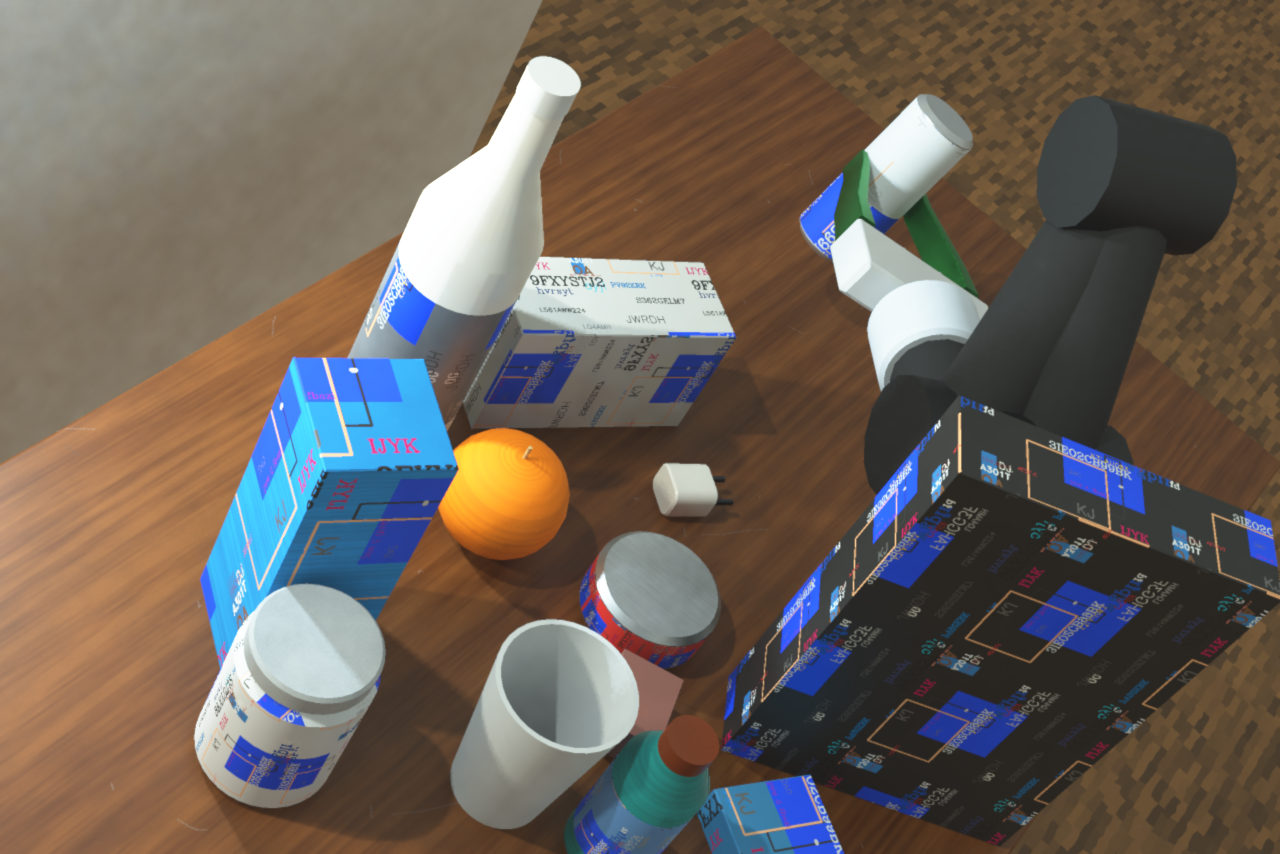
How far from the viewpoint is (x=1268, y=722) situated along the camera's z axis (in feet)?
8.275

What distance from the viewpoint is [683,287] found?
126.3 cm

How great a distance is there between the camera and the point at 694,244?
4.763 feet

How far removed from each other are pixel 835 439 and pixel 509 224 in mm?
407

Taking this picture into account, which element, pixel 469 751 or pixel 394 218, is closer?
pixel 469 751

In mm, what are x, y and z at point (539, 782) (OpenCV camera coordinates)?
(-53, 189, 1012)

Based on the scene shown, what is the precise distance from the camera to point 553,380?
122.6cm

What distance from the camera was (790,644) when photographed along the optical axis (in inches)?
43.69

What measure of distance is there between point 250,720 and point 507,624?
23.2 centimetres

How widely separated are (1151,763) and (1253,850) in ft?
0.528

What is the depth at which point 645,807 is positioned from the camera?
1.010 metres

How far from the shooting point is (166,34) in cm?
131.6

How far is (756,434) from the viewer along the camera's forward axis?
1348 millimetres

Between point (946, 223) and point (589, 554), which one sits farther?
point (946, 223)

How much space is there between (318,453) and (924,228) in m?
0.594

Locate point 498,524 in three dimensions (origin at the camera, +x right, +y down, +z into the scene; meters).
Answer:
(-0.084, 0.058, 1.131)

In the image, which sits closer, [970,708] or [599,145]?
[970,708]
